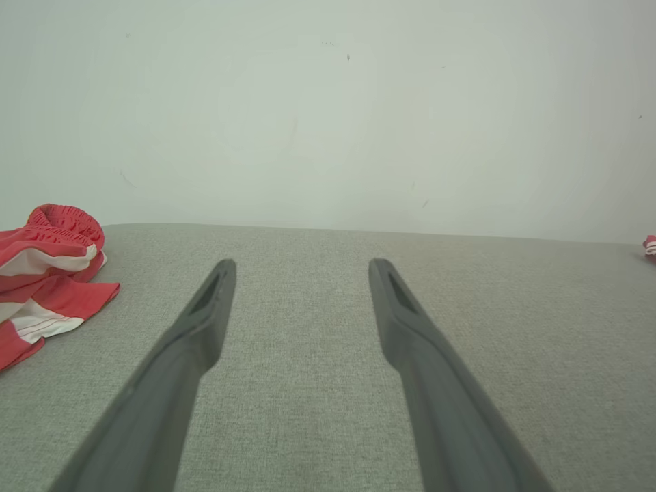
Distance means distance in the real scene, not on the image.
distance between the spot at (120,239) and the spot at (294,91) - 36.5 cm.
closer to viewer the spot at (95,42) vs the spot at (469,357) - The spot at (469,357).
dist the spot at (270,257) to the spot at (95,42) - 47.3 cm.
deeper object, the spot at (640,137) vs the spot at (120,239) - The spot at (640,137).
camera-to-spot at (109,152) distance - 56.0 cm.
